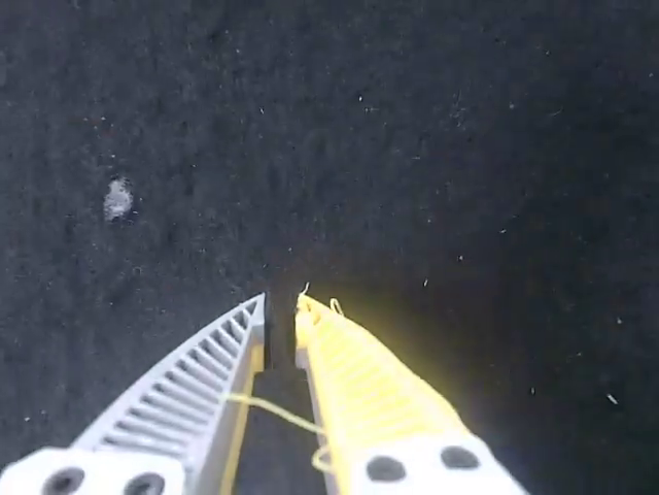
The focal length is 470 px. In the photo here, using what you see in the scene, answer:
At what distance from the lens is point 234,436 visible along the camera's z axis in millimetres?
96

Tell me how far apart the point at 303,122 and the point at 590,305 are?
0.102 m

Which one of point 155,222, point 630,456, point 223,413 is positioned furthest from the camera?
point 155,222

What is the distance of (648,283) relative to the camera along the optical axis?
0.435 ft

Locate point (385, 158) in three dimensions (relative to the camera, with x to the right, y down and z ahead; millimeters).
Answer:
(21, -27, 148)

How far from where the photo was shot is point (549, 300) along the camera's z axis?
0.135m

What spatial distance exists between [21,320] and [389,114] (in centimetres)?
13.6

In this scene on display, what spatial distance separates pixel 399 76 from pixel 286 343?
92mm

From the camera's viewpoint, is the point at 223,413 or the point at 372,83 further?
the point at 372,83

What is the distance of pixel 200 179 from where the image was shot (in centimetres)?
15.3

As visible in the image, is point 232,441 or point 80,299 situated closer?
point 232,441

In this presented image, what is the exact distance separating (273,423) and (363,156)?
0.085 metres

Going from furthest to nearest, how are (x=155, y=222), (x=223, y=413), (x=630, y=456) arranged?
1. (x=155, y=222)
2. (x=630, y=456)
3. (x=223, y=413)

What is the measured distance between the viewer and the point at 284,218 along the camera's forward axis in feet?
0.485

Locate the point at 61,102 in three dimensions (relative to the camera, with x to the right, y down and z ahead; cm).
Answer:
(-9.0, -4.9, 16.5)

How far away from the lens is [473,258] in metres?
0.139

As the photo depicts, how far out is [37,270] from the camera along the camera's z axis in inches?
6.06

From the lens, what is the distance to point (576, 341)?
13.2 centimetres

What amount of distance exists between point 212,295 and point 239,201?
0.031m

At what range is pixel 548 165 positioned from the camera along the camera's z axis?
142 mm

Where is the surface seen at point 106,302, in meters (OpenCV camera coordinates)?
(-0.067, 0.019, 0.149)

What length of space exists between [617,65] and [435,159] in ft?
0.208

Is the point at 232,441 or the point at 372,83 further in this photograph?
the point at 372,83
